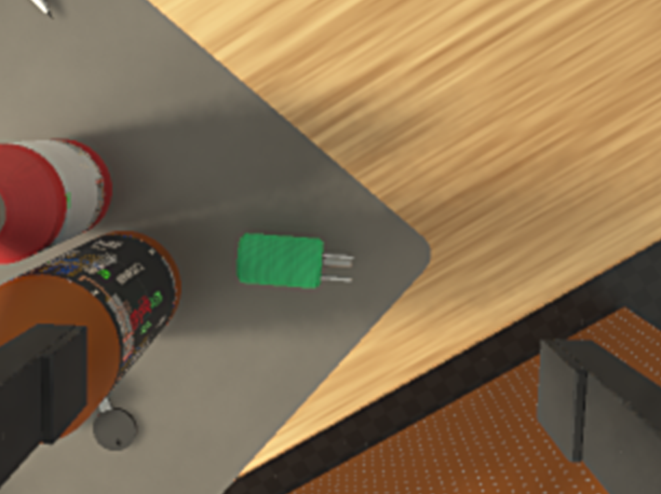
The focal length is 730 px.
Work out how far the point at 160,67 is from the camera's viewpoint. Report lengths in centimeters. No need to be exact. -> 41
Guess how far the key located at 113,428 is from the lens. Report lengths in centimeters. No need to be exact. -> 45
For this photo, is the bottle located at 78,290 or the charger located at 286,262 closer to the camera? -> bottle
How far is the point at 478,1 from me, looking through this camera? Report lengths in centimeters. No need to be exact. -> 40
Which sits in front relative to the camera, the point at 176,262 or the point at 534,404? -> point at 176,262
